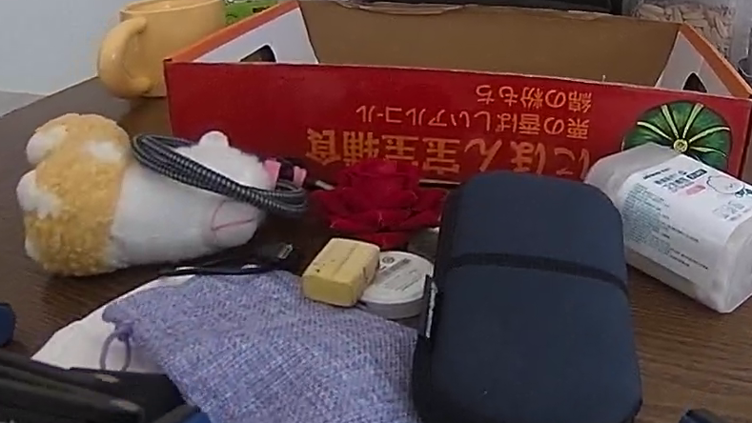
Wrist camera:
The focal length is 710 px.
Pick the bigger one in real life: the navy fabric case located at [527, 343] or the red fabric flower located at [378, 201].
The navy fabric case
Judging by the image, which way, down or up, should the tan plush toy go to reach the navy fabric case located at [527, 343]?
Down
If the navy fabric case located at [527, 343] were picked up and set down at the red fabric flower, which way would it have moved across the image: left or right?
Left
